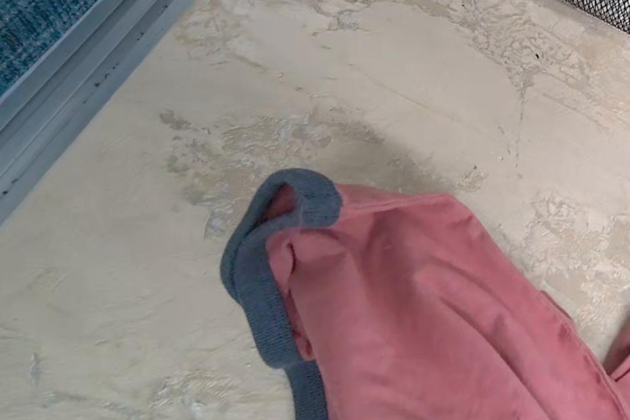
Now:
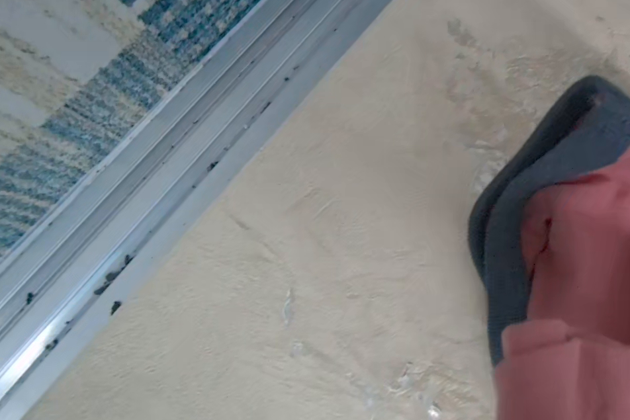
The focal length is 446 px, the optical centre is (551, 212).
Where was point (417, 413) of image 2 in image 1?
[181, 413]
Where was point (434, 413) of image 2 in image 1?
[197, 408]
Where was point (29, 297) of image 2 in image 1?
out of view
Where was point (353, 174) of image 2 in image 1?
[85, 248]
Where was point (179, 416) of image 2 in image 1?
out of view
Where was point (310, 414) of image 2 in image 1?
out of view
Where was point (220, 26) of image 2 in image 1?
out of view
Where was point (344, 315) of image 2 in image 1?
[94, 359]
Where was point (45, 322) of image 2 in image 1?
out of view
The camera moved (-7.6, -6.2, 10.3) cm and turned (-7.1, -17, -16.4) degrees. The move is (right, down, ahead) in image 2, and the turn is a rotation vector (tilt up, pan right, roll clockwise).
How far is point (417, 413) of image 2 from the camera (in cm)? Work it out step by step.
In image 1: (181, 413)
Lens distortion: small, but non-square pixels can throw off triangulation
Depth by eye: about 19.1 cm
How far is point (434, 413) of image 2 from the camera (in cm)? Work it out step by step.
In image 1: (197, 408)
Lens distortion: small, but non-square pixels can throw off triangulation
Depth by eye: about 19.3 cm
